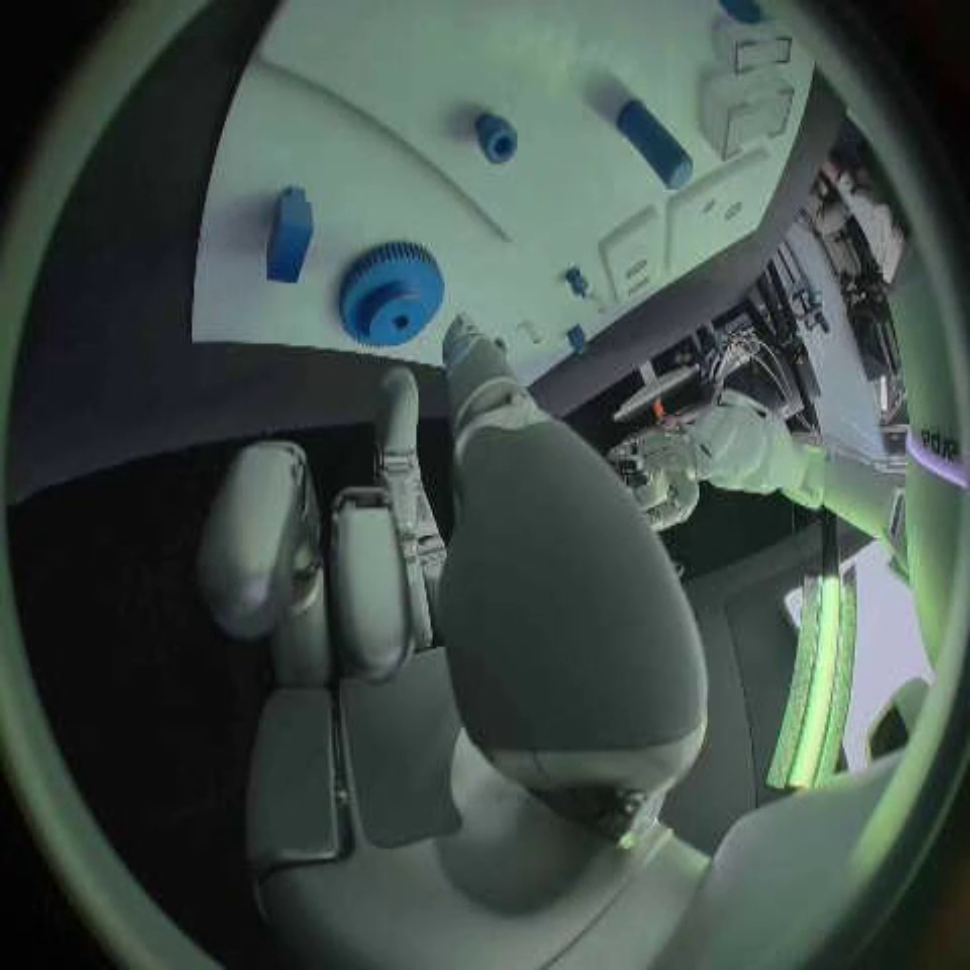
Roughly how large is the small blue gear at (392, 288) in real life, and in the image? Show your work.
Real size ≈ 4.6 cm
Edges: (392, 243), (392, 344)
Apparent size = 344 − 243 = 101 px
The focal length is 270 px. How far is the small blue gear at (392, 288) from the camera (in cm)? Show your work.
Distance = focal length × real size ÷ apparent size = 270 × 4.6 ÷ 101 = 12.3 cm
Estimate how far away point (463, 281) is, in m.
0.16
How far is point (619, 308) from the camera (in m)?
0.28
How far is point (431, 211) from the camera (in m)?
0.10
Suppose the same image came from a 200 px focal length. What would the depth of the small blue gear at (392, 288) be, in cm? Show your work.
Distance = focal length × real size ÷ apparent size = 200 × 4.6 ÷ 101 = 9.1 cm
